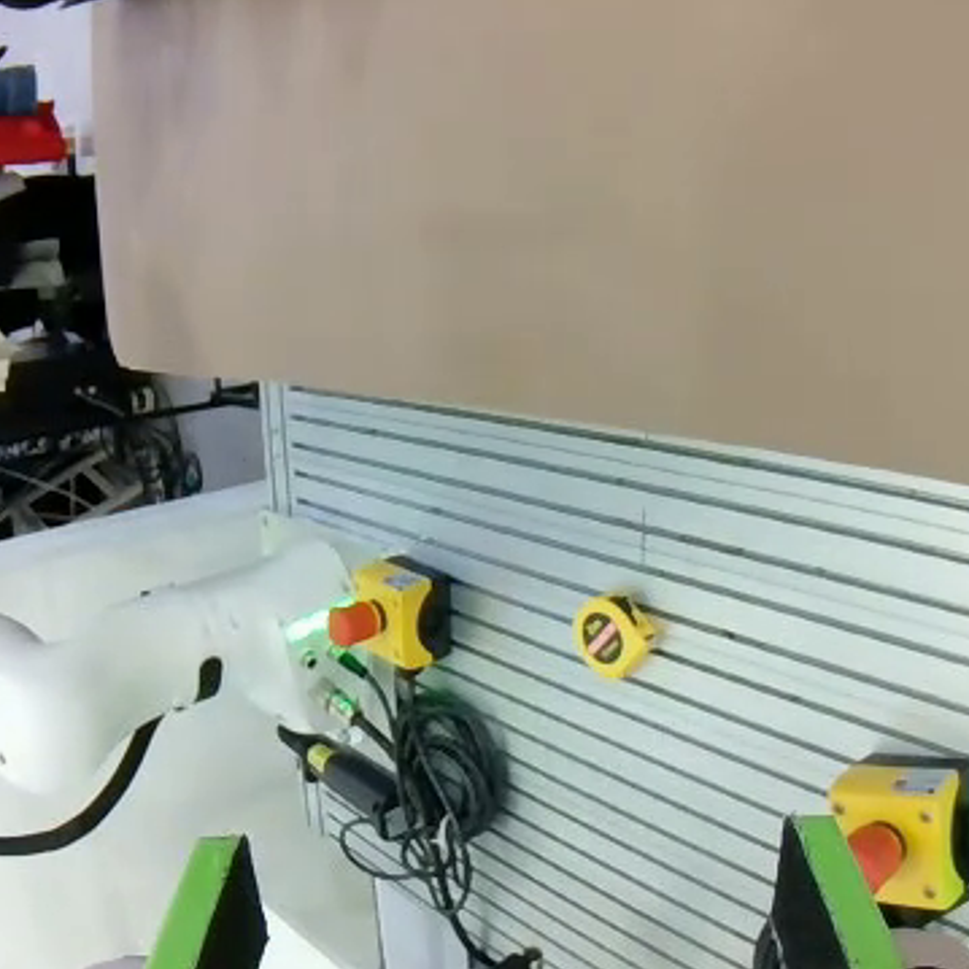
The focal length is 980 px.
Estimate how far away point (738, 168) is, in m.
0.409
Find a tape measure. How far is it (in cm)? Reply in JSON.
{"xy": [614, 630], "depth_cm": 70.6}
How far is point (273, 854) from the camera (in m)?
2.294
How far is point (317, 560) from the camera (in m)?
0.954
